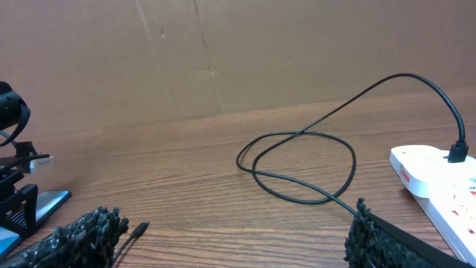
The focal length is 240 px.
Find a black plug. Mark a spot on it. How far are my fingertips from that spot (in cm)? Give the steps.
Where the fingertips would meet: pixel (235, 221), depth ≈ 9.5 cm
Black plug: pixel (458, 151), depth ≈ 26.7 cm
Ahead = object depth - fingertip depth = 26.7 - 9.5 = 17.2 cm
Right of the fingertips ≈ 24.9 cm
Down from the fingertips ≈ -1.4 cm
Distance = √(ahead² + right² + down²) = √(17.2² + 24.9² + (-1.4)²) = 30.3 cm
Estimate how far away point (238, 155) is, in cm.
46.2
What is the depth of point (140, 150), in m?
0.564
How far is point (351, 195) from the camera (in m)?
0.321
